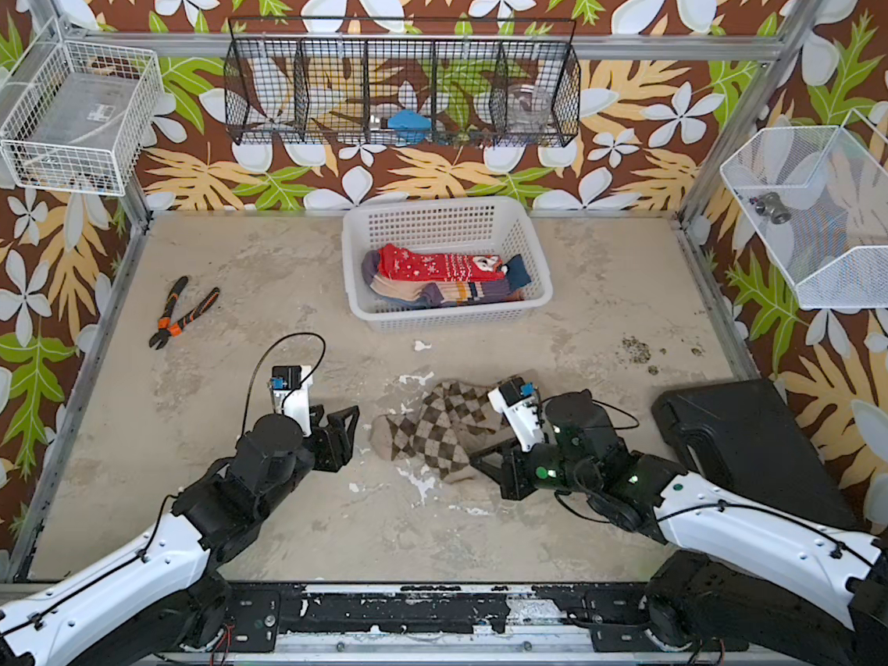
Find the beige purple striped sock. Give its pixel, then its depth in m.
(510, 286), 1.049 m
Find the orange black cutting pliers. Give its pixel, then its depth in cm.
(167, 328), 103.4 cm
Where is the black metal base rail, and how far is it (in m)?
(615, 617), 0.754 m
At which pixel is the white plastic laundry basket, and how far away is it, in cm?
(449, 258), 109.9 cm
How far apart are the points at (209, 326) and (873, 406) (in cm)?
103.2
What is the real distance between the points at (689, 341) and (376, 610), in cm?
70.4
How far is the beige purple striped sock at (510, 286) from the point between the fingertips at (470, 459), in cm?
34.8
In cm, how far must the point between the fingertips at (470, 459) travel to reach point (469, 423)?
9.8
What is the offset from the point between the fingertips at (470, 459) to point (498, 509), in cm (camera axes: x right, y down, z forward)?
4.6, 8.4, 2.9
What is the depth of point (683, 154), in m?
1.156
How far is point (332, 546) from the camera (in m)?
0.824
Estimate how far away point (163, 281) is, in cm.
111.9
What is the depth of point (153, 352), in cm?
101.6
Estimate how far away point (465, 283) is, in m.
1.064
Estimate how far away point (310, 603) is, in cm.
77.4
